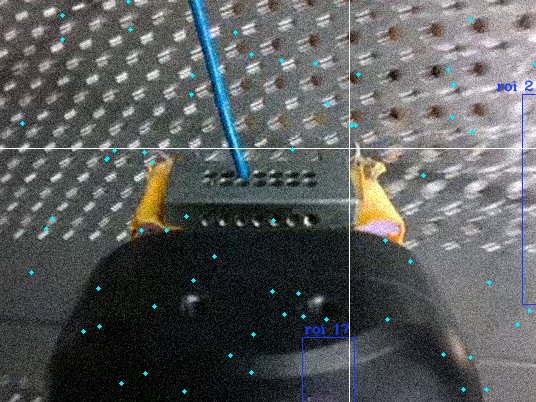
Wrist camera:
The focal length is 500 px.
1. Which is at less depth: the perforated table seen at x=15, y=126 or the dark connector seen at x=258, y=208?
the dark connector
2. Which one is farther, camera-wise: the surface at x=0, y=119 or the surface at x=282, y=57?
the surface at x=0, y=119
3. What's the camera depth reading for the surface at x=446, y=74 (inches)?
10.0 inches
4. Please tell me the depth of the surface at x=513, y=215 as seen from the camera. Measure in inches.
10.4 inches
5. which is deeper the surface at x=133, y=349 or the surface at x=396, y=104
the surface at x=396, y=104
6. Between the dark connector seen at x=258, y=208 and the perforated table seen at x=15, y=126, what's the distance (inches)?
10.4 inches
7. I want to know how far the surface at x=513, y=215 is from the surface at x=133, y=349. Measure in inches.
9.5 inches
